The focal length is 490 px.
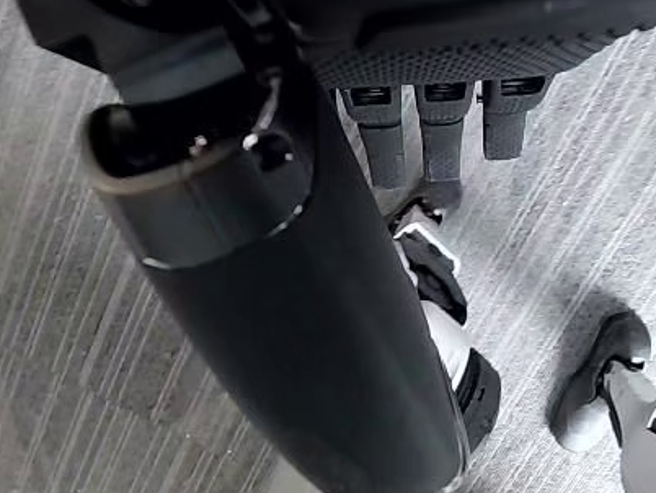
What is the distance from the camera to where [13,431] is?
0.78 metres

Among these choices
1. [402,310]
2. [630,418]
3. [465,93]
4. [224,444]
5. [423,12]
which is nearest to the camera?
[423,12]

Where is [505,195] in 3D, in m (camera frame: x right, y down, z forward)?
(0.215, -0.063, 0.572)

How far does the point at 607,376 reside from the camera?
0.57 metres

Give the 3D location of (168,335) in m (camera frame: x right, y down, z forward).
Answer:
(-0.206, 0.116, 0.684)

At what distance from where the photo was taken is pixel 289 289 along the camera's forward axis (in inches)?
2.81

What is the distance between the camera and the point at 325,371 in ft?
0.26

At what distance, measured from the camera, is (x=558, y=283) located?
0.58m

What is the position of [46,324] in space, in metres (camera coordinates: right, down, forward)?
(-0.373, 0.102, 0.719)

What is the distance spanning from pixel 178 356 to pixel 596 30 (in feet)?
2.27

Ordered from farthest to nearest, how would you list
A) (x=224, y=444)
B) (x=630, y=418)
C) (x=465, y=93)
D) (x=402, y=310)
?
(x=224, y=444) → (x=630, y=418) → (x=465, y=93) → (x=402, y=310)

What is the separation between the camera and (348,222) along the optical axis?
0.07m

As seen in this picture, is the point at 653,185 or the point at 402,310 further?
the point at 653,185

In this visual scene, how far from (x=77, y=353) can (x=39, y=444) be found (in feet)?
0.54

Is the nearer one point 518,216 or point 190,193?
point 190,193

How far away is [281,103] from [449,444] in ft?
0.28

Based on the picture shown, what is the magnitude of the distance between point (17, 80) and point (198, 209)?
2.315 ft

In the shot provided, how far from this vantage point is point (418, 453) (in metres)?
0.10

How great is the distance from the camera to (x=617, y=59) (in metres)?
0.51

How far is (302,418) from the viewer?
0.09 m

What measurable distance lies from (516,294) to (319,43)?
586 millimetres

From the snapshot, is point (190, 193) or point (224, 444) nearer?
point (190, 193)
